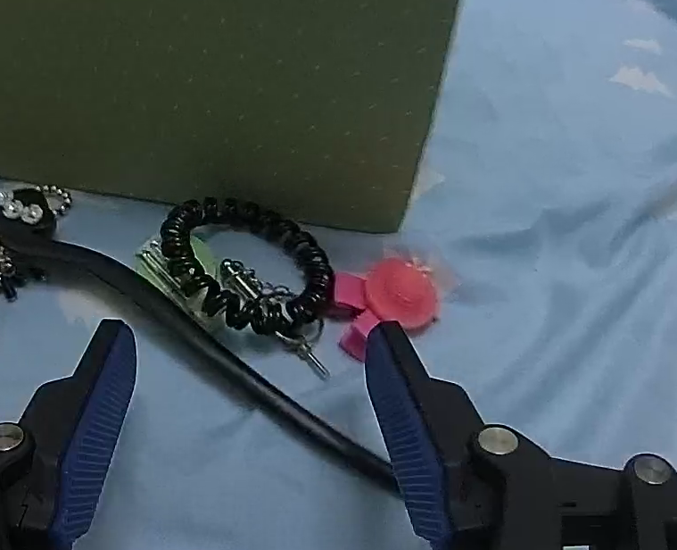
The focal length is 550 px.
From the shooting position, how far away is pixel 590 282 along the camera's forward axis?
18.0cm

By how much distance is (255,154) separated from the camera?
164 millimetres

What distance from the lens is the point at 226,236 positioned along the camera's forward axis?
18.1cm

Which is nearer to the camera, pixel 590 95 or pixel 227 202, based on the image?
pixel 227 202

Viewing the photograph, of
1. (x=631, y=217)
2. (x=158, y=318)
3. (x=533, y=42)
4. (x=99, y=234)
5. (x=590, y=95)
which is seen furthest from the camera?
(x=533, y=42)

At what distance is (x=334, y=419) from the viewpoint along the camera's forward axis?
147 millimetres

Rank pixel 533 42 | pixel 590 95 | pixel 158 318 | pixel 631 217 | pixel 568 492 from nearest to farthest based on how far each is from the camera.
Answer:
pixel 568 492, pixel 158 318, pixel 631 217, pixel 590 95, pixel 533 42

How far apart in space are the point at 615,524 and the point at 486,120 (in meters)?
0.19

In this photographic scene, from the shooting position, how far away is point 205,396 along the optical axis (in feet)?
0.48

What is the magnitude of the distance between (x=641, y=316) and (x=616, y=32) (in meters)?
0.21

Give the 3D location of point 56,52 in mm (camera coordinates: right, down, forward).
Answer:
(-83, -65, 138)

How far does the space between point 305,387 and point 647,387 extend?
11.1 cm

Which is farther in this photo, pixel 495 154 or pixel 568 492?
pixel 495 154

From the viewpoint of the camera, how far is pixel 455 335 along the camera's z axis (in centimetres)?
16.6

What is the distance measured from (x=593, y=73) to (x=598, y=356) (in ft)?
0.55

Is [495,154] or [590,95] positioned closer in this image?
[495,154]

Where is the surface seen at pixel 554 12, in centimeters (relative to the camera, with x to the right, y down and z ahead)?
(14.1, -15.5, 29.6)

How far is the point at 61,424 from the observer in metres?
0.08

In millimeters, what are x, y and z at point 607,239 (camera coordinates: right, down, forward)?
(103, -10, 191)

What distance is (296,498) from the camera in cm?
13.2

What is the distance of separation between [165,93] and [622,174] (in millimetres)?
186

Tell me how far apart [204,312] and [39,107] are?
0.290 feet

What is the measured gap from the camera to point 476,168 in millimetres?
209
